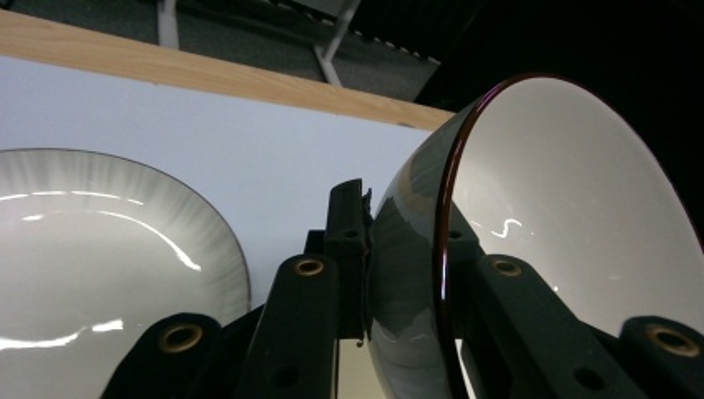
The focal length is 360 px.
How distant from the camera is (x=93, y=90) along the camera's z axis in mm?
290

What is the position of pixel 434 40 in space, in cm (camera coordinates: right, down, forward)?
(56.7, -110.0, 248.6)

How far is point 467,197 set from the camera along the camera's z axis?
17.0 centimetres

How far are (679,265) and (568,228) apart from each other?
46mm

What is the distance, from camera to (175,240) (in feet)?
0.757

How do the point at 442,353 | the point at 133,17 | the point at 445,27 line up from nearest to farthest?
the point at 442,353 < the point at 133,17 < the point at 445,27

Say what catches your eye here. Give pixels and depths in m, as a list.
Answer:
- blue desk (249, 150): 0.331 m
- tilted bowl (573, 216): 0.176 m

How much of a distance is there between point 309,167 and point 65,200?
19.5 cm

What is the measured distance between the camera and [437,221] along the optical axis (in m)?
0.078

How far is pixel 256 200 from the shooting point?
29.8 cm

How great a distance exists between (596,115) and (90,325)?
0.865 feet

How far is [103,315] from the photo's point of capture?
19.1 cm

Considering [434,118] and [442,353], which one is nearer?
[442,353]

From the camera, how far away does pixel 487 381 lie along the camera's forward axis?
65mm

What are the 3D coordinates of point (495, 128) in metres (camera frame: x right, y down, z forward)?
(0.061, -0.030, 0.154)

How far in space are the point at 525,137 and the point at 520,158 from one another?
0.037ft

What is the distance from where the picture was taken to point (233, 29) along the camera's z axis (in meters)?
1.632
